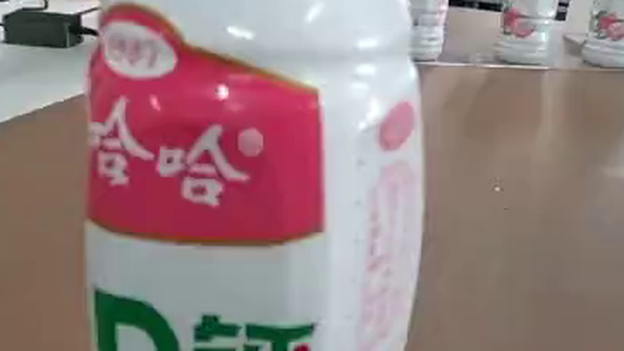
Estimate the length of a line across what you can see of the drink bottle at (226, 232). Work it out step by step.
Physical span ~ 4.9 cm
Opposite edges: (86, 232), (422, 232)
Span in pixels = 422 - 86 = 336 px
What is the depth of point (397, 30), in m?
0.087
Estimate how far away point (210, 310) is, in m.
0.084
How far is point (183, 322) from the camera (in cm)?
8.6
